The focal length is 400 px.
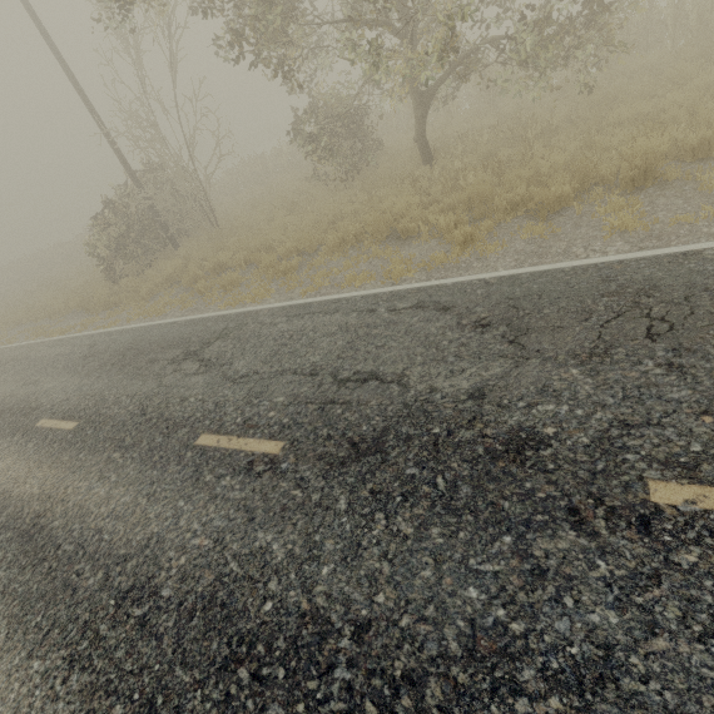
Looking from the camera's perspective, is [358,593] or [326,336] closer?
[358,593]

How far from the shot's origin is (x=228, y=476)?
4.61 meters

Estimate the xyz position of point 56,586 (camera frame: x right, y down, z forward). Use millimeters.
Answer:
(-3268, 2506, 4326)

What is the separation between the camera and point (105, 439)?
6447mm

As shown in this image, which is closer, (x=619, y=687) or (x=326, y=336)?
(x=619, y=687)

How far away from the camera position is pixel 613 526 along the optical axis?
2700 millimetres

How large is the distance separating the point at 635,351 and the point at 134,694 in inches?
206

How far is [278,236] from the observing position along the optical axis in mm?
12640

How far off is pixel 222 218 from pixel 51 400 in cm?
1392

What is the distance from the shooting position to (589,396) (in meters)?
3.61

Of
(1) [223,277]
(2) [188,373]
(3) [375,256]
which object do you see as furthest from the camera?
(1) [223,277]

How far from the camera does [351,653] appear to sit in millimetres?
2718

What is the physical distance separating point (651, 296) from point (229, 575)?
17.0 feet

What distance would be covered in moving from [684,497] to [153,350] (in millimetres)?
9293

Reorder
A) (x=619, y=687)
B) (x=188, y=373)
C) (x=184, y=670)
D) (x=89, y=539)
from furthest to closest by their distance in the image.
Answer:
(x=188, y=373)
(x=89, y=539)
(x=184, y=670)
(x=619, y=687)

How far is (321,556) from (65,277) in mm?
29505

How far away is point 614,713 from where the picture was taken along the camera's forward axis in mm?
2031

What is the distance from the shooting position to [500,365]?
437 cm

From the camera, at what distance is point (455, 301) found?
586 centimetres

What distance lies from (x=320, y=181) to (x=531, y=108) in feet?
25.6

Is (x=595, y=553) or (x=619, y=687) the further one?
(x=595, y=553)

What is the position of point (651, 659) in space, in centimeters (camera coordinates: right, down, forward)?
(161, 165, 213)

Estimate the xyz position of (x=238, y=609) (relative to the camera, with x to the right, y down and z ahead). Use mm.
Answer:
(-986, 2104, 3294)
